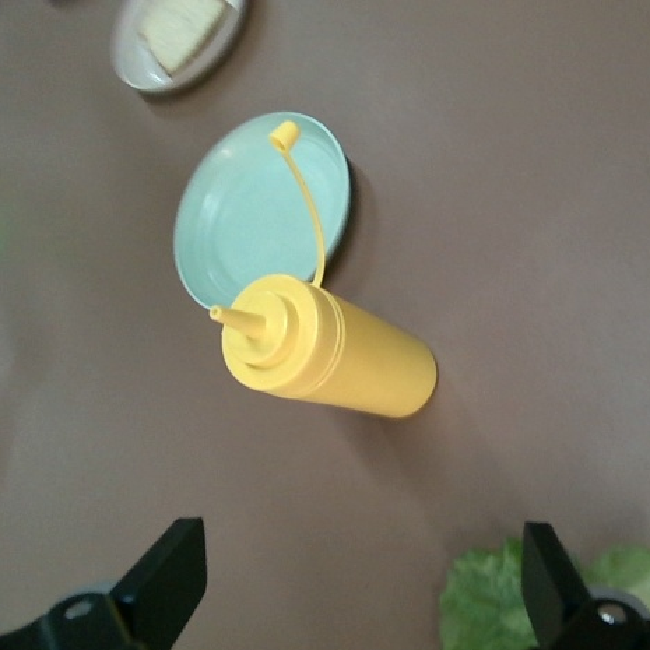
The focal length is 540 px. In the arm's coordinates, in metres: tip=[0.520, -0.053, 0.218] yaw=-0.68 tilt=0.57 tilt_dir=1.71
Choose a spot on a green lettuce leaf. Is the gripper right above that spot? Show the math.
Green lettuce leaf: at (492, 608)
Where the gripper would land: (529, 504)
Offset right in the picture ≈ -0.024 m
Offset up in the picture ≈ -0.063 m
Picture right, in the arm's axes = (cos(yaw), sin(yaw)) = (cos(-0.68), sin(-0.68)) = (0.778, -0.629)
Picture up, in the arm's axes = (-sin(yaw), cos(yaw)) = (0.629, 0.778)
Move = offset right × picture right + offset up × picture up = -0.024 × (0.778, -0.629) + (-0.063) × (0.629, 0.778) = (-0.058, -0.034) m
Target = tip + move = (0.520, -0.053) + (-0.058, -0.034) = (0.462, -0.087) m
Length of the move = √((-0.058)² + (-0.034)²) = 0.067 m
Lined up (within 0.02 m)? 0.067 ≥ 0.02, so no
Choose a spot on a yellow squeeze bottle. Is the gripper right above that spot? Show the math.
Yellow squeeze bottle: at (331, 357)
Where the gripper would land: (529, 504)
Offset right in the picture ≈ -0.063 m
Offset up in the picture ≈ 0.078 m
Picture right, in the arm's axes = (cos(yaw), sin(yaw)) = (cos(-0.68), sin(-0.68)) = (0.778, -0.629)
Picture up, in the arm's axes = (-sin(yaw), cos(yaw)) = (0.629, 0.778)
Move = offset right × picture right + offset up × picture up = -0.063 × (0.778, -0.629) + 0.078 × (0.629, 0.778) = (0.000, 0.100) m
Target = tip + move = (0.520, -0.053) + (0.000, 0.100) = (0.520, 0.047) m
Length of the move = √(0.000² + 0.100²) = 0.100 m
Lined up (within 0.02 m)? 0.100 ≥ 0.02, so no
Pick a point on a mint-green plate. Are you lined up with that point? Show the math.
Mint-green plate: at (248, 210)
Where the gripper would land: (529, 504)
Offset right in the picture ≈ -0.251 m
Offset up in the picture ≈ 0.272 m
Picture right, in the arm's axes = (cos(yaw), sin(yaw)) = (cos(-0.68), sin(-0.68)) = (0.778, -0.629)
Picture up, in the arm's axes = (-sin(yaw), cos(yaw)) = (0.629, 0.778)
Move = offset right × picture right + offset up × picture up = -0.251 × (0.778, -0.629) + 0.272 × (0.629, 0.778) = (-0.024, 0.369) m
Target = tip + move = (0.520, -0.053) + (-0.024, 0.369) = (0.496, 0.316) m
Length of the move = √((-0.024)² + 0.369²) = 0.370 m
Lined up (within 0.02 m)? 0.370 ≥ 0.02, so no
